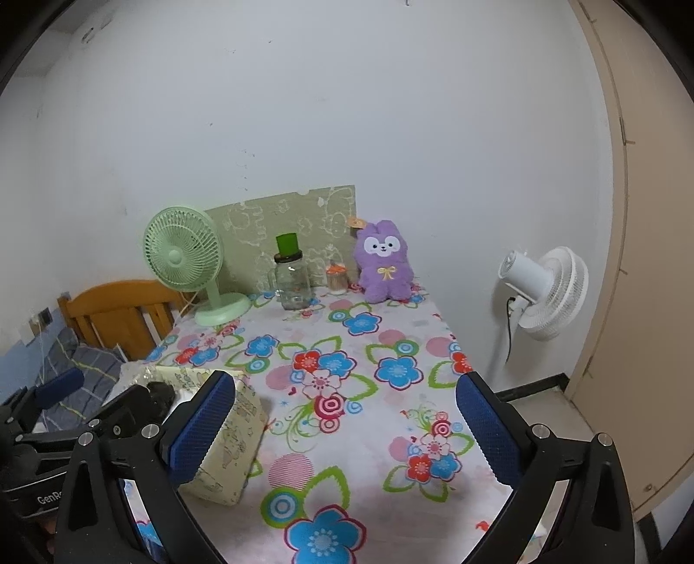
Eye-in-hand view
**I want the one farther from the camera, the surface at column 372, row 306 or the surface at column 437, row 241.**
the surface at column 437, row 241

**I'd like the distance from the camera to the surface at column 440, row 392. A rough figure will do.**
37 centimeters

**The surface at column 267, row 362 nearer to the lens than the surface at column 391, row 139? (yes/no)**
yes

